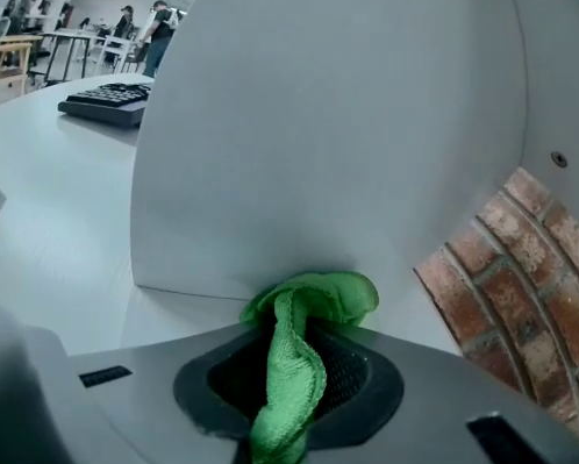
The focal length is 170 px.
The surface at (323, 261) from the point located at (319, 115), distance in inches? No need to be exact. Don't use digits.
Three inches.
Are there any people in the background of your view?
Yes, at the upper left
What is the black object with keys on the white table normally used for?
Typing on a computer
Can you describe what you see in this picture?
A green cloth is held in a gripper in front of an upright white panel on a white surface, with a brick wall to the right and a room with people and tables in the background at the upper left.
